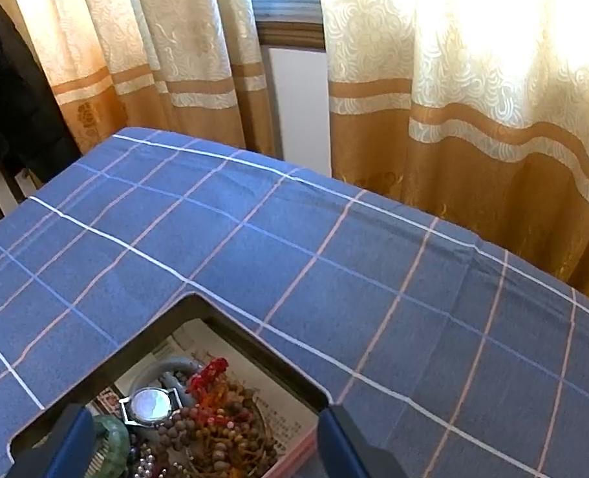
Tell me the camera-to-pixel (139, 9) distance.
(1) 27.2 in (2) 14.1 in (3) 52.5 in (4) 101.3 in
1
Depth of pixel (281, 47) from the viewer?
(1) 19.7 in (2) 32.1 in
2
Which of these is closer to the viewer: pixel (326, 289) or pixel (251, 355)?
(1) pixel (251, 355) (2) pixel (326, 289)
1
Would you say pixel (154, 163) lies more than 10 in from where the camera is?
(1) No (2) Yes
2
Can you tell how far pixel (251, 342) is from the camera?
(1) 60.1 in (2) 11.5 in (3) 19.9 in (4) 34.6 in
2
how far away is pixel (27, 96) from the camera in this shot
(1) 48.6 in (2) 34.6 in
2
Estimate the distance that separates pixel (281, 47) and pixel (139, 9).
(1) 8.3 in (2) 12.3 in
2
